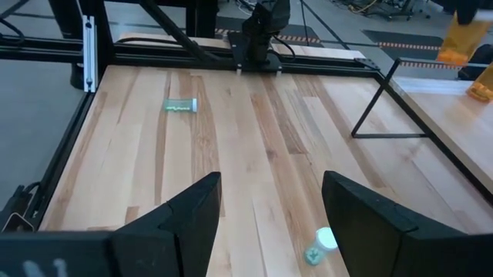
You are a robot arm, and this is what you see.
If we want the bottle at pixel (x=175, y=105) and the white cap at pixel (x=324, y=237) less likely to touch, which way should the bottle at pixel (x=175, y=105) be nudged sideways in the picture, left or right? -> left
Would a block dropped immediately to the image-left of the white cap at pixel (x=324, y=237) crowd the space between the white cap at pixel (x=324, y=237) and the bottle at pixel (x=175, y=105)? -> yes
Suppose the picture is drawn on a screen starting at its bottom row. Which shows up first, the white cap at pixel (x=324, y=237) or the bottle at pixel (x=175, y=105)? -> the white cap
